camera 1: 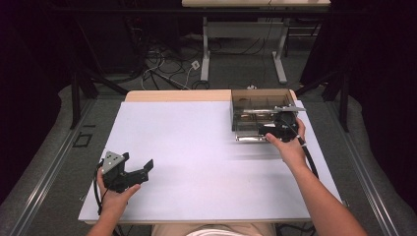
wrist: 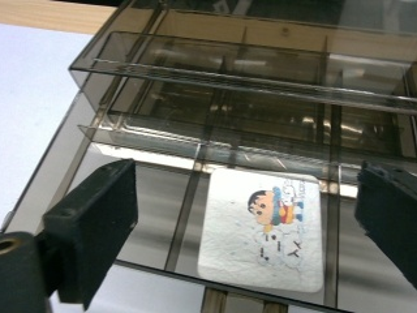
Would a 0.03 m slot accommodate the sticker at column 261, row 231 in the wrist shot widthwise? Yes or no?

No.

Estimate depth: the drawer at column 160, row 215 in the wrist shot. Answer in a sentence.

The camera sees the drawer at column 160, row 215 in the wrist shot at a depth of 0.219 m.

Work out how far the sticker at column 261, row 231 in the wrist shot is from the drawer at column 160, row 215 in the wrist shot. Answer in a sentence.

The estimated distance from the drawer at column 160, row 215 in the wrist shot to the sticker at column 261, row 231 in the wrist shot is 0.106 m.

